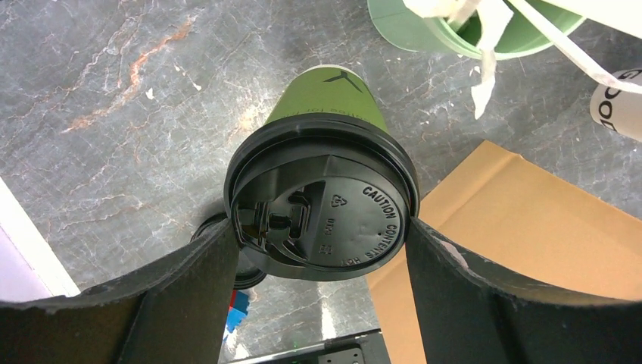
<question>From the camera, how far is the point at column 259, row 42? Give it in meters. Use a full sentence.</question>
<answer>The point at column 259, row 42 is at a depth of 0.313 meters.</answer>
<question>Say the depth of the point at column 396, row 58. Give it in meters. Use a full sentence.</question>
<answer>Looking through the camera, the point at column 396, row 58 is about 0.329 meters away.</answer>
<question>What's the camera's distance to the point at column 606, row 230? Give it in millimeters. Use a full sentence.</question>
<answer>The point at column 606, row 230 is at a depth of 224 millimeters.</answer>
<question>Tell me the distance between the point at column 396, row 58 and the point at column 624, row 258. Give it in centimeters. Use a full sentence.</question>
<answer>The distance of the point at column 396, row 58 from the point at column 624, row 258 is about 24.4 centimeters.</answer>
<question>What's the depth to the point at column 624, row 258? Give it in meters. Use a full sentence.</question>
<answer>Relative to the camera, the point at column 624, row 258 sits at a depth of 0.208 meters.</answer>
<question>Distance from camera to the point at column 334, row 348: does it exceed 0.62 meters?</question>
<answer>no</answer>
